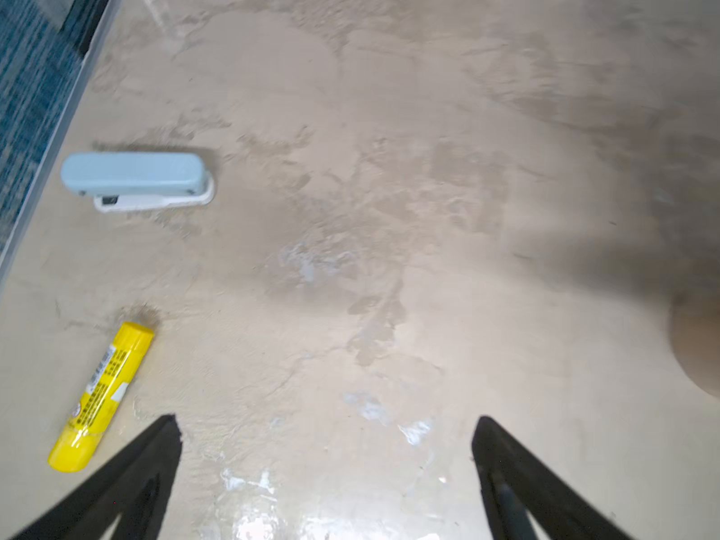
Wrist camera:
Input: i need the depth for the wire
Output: I can't spot any wire.
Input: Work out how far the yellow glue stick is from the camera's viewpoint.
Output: 8.1 in
